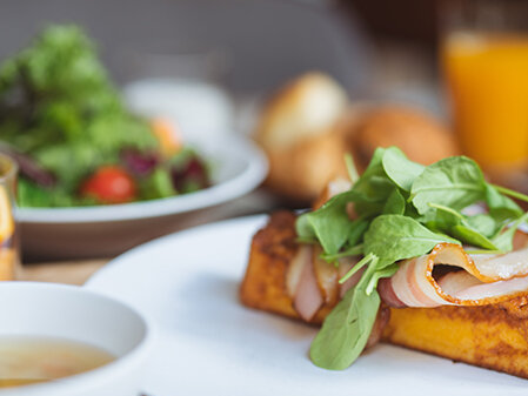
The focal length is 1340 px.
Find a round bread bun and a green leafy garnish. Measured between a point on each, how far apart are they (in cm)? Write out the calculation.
Round bread bun: at (400, 134), depth ≈ 80.8 cm
Green leafy garnish: at (402, 234), depth ≈ 48.5 cm
Offset in the image plane ≈ 6.8 cm
Depth offset = 80.8 − 48.5 = 32.3 cm
Straight-line distance = √(offset in the image plane² + depth offset²) = √(6.8² + 32.3²) = 33.0 cm
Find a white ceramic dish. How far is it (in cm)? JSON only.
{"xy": [145, 215], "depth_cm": 64.5}
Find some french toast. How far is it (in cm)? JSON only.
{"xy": [458, 331], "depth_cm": 49.6}
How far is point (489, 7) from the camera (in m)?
0.940
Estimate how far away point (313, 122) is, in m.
0.884
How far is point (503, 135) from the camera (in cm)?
92.0
